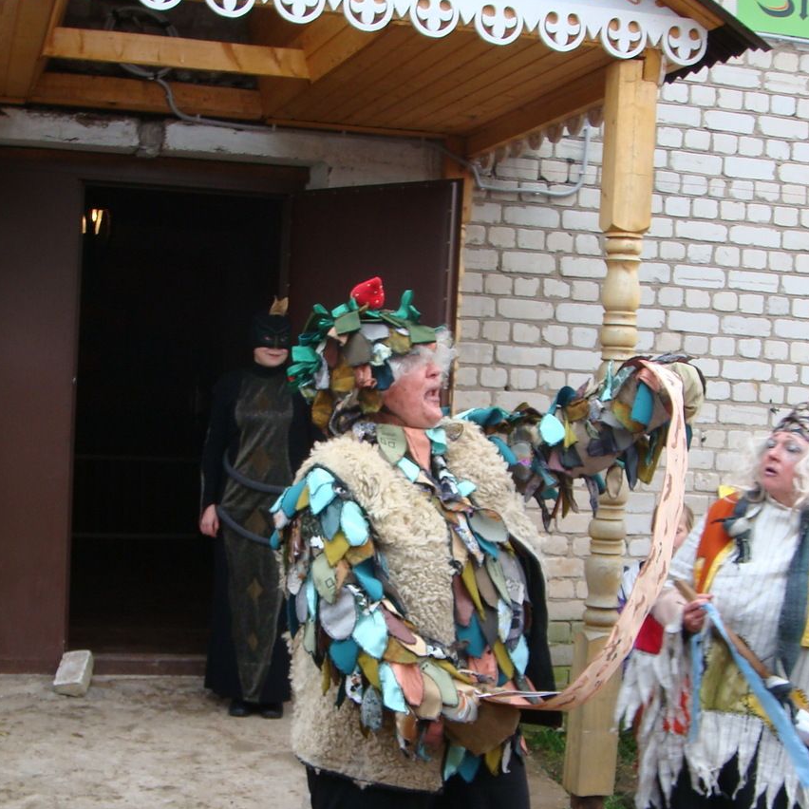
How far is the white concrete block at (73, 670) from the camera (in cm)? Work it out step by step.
Edges: (73, 650), (73, 696)
True span ≈ 21.2 cm
Span in pixels = 696 − 650 = 46 px
Focal length ≈ 1390 px
Distance from the camera = focal length × true span ÷ span in pixels = 1390 × 21.2 ÷ 46 = 640.6 cm
